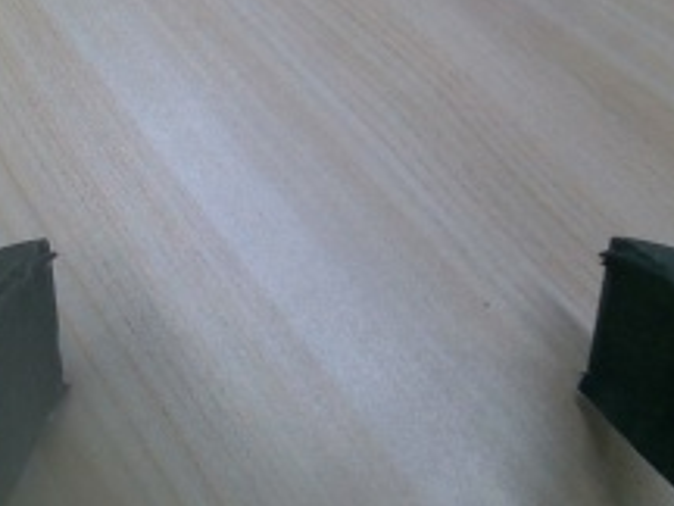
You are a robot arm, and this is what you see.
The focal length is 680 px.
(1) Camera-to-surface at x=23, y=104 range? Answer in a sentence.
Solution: From where the picture was taken, the surface at x=23, y=104 is about 15.4cm away.
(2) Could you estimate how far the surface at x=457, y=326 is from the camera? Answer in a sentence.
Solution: From the look of it, the surface at x=457, y=326 is 13.8cm from the camera.
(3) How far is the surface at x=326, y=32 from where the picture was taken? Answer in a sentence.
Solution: The estimated depth of the surface at x=326, y=32 from the camera is 17.4cm.
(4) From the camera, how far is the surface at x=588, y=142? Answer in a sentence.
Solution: The surface at x=588, y=142 has a depth from the camera of 16.4cm.
